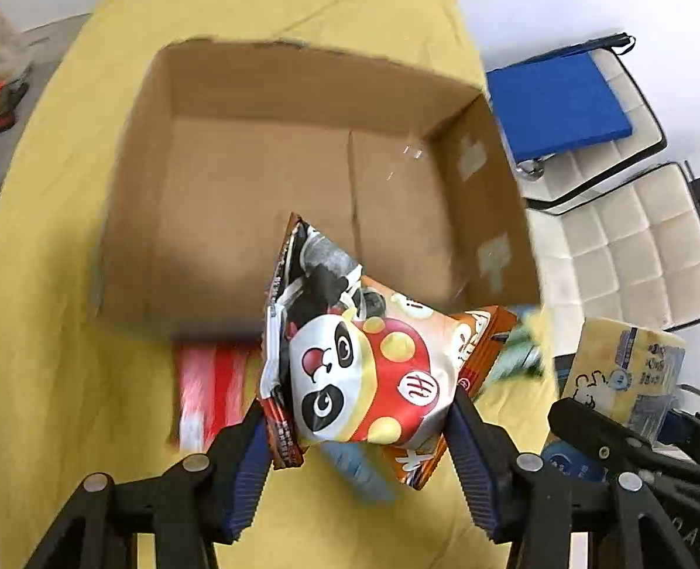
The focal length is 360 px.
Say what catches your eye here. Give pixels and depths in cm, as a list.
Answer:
- open box (253,164): 33.4 cm
- panda bag (357,369): 9.8 cm
- yellow cloth (64,369): 23.2 cm

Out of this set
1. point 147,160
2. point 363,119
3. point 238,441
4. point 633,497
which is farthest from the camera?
point 363,119

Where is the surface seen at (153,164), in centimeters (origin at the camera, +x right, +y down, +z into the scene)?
(-17.9, -10.9, 27.9)

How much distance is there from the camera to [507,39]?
70.3 cm

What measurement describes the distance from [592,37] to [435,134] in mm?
783

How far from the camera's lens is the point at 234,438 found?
0.09m

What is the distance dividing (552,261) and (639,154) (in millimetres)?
384

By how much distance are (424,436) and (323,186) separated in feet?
0.95

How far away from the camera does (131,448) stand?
232 mm

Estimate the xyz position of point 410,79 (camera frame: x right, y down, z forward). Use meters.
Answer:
(0.057, -0.198, 0.306)

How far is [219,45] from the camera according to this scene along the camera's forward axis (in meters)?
0.25

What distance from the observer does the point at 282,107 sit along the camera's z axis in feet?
1.10

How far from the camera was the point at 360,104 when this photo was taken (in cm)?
33.9

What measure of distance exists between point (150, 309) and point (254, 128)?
0.690 ft

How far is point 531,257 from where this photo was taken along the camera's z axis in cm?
27.5

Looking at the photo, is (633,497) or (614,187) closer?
(633,497)

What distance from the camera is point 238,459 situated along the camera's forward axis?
7.6 centimetres

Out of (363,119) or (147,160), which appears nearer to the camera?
(147,160)
